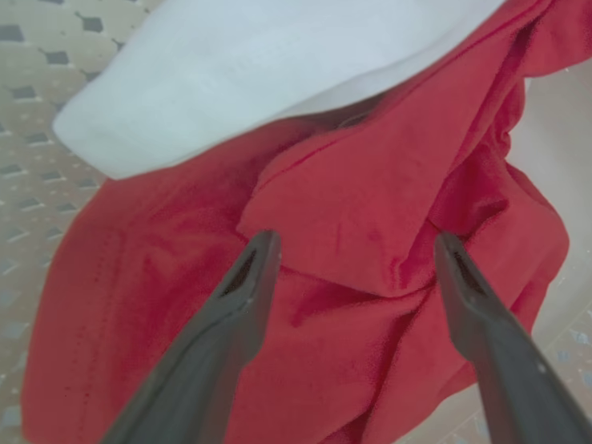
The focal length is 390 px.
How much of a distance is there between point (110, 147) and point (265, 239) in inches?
1.88

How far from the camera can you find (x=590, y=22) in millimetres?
91

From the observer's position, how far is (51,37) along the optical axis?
0.10 m

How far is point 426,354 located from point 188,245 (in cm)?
9.0

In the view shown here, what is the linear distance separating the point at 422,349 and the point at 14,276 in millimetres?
142

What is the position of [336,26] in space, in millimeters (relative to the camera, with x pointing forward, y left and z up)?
(88, -10, 45)

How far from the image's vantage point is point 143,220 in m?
0.13

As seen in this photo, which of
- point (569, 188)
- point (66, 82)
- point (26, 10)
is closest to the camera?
point (26, 10)

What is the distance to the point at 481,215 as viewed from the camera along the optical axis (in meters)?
0.12

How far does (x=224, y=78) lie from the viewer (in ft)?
0.31

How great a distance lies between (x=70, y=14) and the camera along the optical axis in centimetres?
9.7

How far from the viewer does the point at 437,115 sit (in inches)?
4.05

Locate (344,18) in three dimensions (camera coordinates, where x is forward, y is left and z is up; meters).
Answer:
(0.088, -0.011, 0.046)

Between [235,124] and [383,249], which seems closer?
[235,124]

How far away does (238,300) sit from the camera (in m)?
0.09

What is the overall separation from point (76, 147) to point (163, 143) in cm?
2.4

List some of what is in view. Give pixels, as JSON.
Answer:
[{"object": "red fabric", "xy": [159, 285]}]

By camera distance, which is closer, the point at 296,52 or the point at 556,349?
the point at 296,52
